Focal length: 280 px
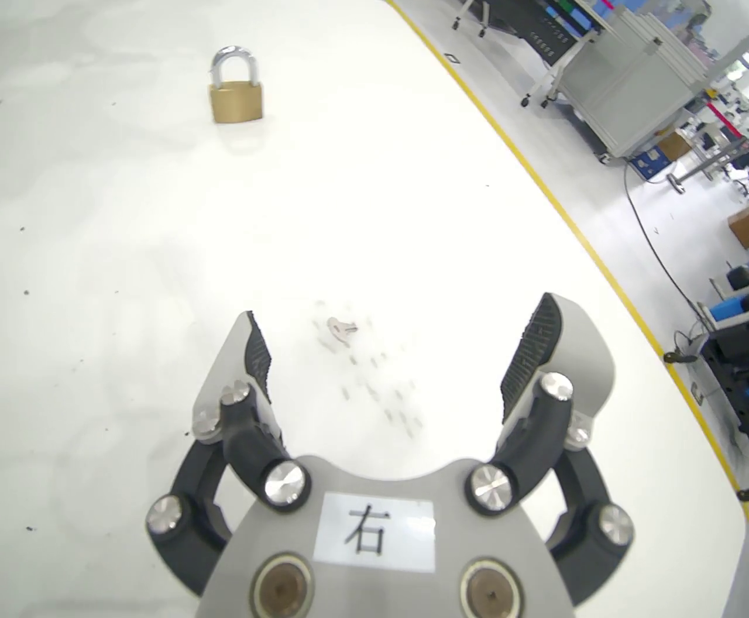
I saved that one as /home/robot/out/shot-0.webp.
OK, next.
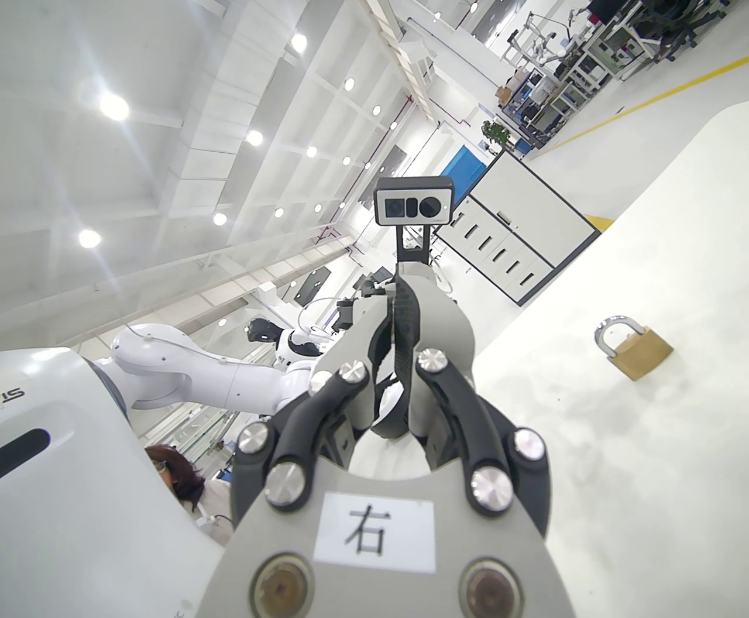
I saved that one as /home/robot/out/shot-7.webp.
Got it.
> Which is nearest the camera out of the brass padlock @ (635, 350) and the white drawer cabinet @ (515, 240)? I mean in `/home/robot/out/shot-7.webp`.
the brass padlock
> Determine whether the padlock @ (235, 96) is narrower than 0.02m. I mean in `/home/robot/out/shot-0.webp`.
no
